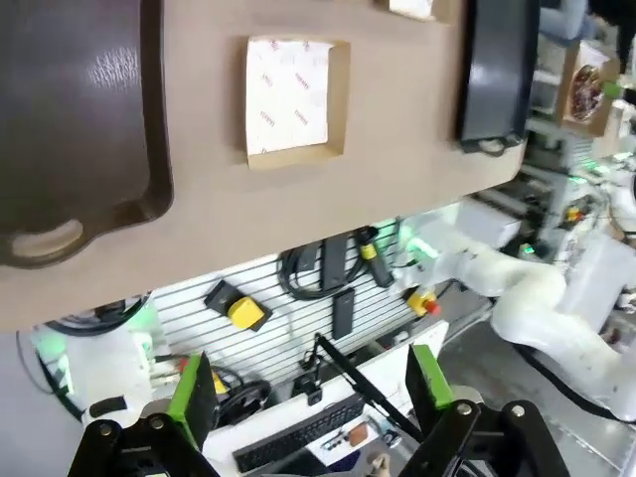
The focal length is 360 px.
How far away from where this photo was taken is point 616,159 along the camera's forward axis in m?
1.952

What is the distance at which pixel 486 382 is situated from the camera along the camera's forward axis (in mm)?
3268

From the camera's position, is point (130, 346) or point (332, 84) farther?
point (130, 346)

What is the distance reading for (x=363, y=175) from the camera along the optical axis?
20.42 inches

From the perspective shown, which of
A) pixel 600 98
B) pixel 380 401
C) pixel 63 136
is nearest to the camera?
pixel 63 136

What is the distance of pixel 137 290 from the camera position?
392 mm

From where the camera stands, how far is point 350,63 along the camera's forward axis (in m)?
0.381

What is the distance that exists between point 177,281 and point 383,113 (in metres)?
0.360

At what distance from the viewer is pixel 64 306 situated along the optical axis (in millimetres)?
340

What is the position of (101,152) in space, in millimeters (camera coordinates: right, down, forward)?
(-209, -88, 298)

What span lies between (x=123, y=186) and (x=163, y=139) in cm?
6.8

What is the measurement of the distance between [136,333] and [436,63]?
67.2cm

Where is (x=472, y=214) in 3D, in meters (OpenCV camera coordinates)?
(0.983, -0.182, 2.128)

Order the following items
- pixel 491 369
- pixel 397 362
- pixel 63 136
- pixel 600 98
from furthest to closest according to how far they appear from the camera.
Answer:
1. pixel 491 369
2. pixel 397 362
3. pixel 600 98
4. pixel 63 136

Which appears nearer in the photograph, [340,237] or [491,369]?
[340,237]

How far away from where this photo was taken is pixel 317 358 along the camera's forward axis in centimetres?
82.8

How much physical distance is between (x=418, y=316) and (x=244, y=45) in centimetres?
102.5

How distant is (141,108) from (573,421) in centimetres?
418.4

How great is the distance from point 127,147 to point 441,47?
0.476 meters

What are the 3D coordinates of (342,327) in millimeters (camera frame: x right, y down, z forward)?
(65, 218, 907)

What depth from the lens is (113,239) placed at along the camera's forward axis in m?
0.348

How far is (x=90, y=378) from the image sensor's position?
0.432 metres

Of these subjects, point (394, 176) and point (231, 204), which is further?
point (394, 176)
